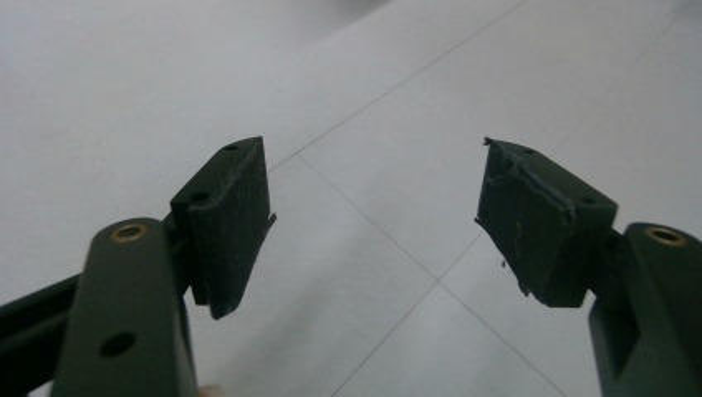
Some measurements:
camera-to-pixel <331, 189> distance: 0.173 m
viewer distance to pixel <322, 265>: 0.153 m
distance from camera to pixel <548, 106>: 0.215 m
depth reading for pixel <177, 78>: 0.207 m
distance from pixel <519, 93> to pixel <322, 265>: 0.163 m
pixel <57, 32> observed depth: 0.222 m
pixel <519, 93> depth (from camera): 0.220 m
